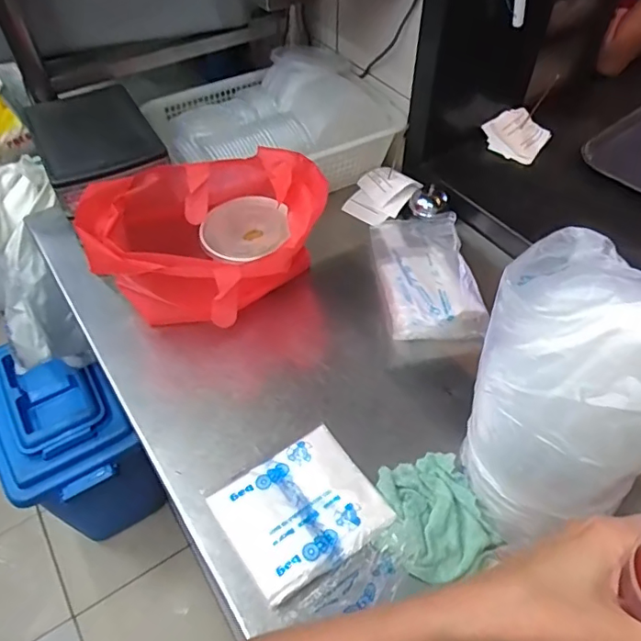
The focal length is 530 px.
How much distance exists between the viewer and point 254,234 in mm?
755

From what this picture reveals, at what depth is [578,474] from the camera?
43.7 cm

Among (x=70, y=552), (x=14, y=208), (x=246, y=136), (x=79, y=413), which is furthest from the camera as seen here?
(x=70, y=552)

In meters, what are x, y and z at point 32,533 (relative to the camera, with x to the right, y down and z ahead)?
(-0.732, 0.541, 1.358)

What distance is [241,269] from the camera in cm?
63.5

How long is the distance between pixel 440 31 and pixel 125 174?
48.6 centimetres

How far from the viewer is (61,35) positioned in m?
0.828

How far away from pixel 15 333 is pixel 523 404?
0.823 m

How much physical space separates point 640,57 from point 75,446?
1.404m

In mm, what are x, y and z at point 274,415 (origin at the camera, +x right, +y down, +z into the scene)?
(-57, 117, 654)

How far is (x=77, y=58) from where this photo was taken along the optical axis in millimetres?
873

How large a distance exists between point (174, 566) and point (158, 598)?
8.0 cm

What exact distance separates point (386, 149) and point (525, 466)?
2.066ft

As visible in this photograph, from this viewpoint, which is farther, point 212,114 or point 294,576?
point 212,114

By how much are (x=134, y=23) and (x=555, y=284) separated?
0.902 m

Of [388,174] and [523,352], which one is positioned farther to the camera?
[388,174]

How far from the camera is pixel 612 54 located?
1.076m

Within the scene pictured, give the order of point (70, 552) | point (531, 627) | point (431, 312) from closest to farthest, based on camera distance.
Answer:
point (531, 627) < point (431, 312) < point (70, 552)

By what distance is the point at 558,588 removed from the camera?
26.7cm

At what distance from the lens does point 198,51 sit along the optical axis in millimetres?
1039

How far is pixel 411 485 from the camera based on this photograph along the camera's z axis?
0.589 m

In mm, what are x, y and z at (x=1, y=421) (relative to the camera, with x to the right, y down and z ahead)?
(-671, 211, 1123)

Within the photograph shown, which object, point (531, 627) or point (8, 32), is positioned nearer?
point (531, 627)
